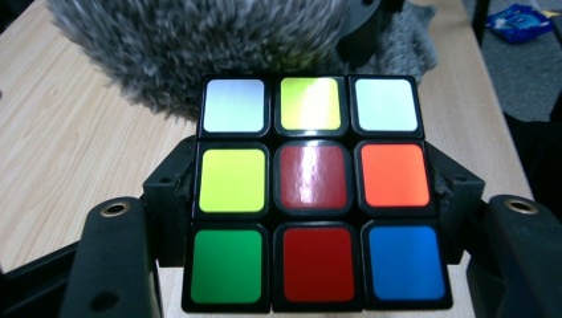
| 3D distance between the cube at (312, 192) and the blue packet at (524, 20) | 158.4cm. |
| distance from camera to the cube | 7.3cm. |
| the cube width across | 2.0cm. |
